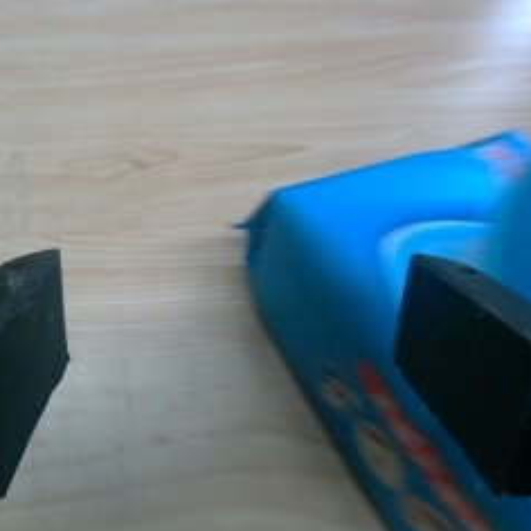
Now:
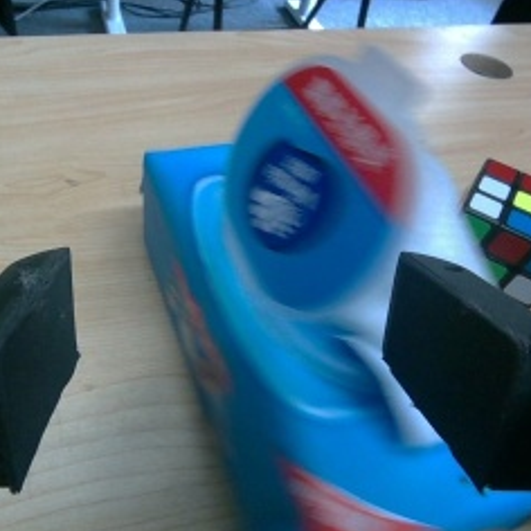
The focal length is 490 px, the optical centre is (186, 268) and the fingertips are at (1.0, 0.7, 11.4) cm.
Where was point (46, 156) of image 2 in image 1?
[108, 129]
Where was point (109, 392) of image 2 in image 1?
[187, 448]
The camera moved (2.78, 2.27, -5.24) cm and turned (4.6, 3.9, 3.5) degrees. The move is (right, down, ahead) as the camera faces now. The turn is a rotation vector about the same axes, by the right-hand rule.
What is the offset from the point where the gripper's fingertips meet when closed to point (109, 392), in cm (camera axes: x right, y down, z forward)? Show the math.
Same point in image 1: (187, 448)
Lens distortion: small
With the camera's turn undone = (187, 448) rotated by (-4.6, -3.9, -3.5) degrees = (166, 495)
Disparity in y = 495 - 392 = 103 px
Pixels from centre = 495 - 268 = 227 px
Depth = (focal length * move down - pixels from centre * move ahead) / disparity = (490 * 2.27 - 227 * (-5.24)) / 103 = (1112.3 - (-1189.48)) / 103 = 2301.78 / 103 = 22.3 cm
Right of the camera = (x - centre x) * depth / focal length = (109 - 186) * 22.3 / 490 = -3.5 cm
Down from the camera = (y - centre y) * depth / focal length = (392 - 268) * 22.3 / 490 = 5.6 cm
Offset = (right, down, depth) - fingertips = (-3.5, 5.6, 22.3) - (1.0, 0.7, 11.4) = (-4.5, 4.9, 10.9) cm
Between the fingers? no
